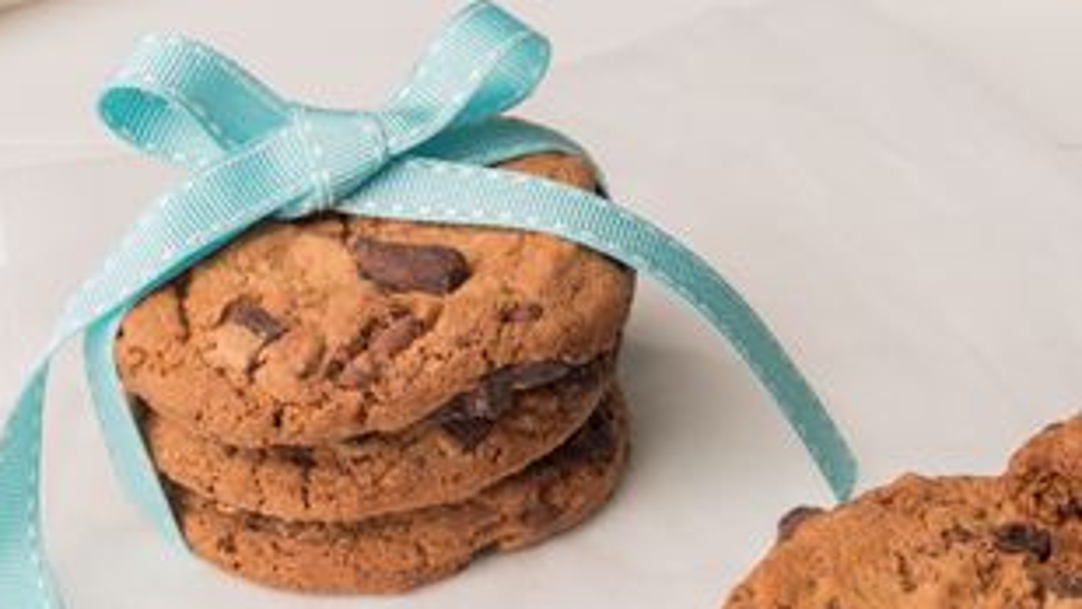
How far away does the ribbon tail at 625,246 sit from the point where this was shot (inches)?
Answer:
23 inches
